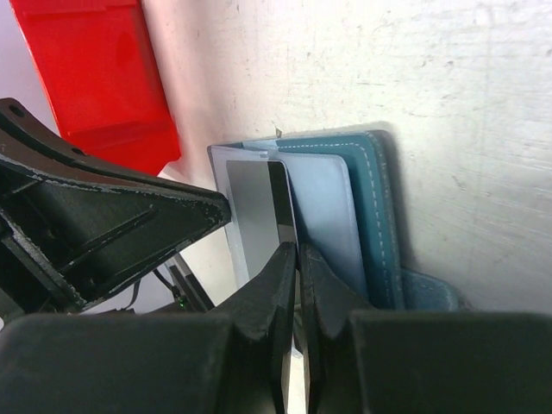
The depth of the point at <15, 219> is 16.6 centimeters.
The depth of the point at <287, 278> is 10.9 centimeters.
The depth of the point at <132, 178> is 19.1 centimeters.
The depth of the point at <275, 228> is 16.3 centimeters.
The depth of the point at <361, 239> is 11.3 centimeters.
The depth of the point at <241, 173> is 18.0 centimeters.
